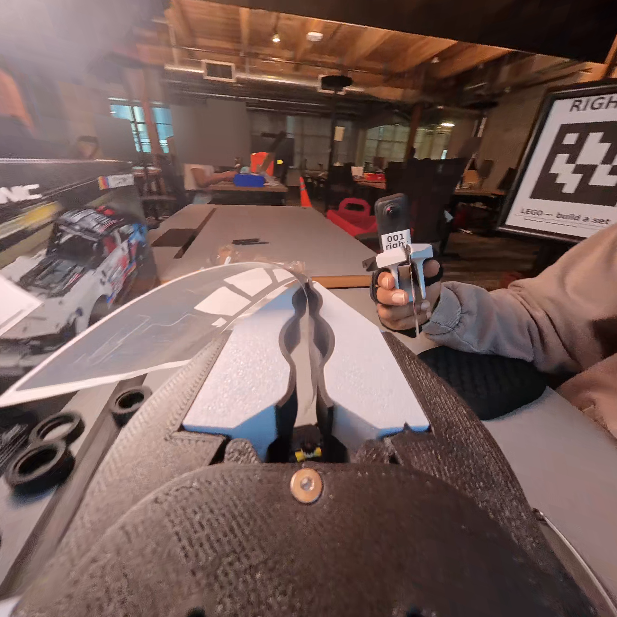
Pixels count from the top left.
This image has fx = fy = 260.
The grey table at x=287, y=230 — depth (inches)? 41.5
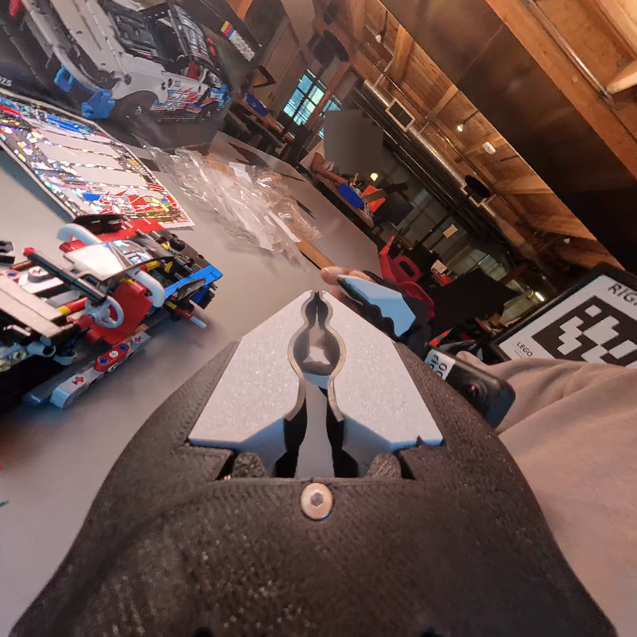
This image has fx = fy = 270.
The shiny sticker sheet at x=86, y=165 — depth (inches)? 12.2
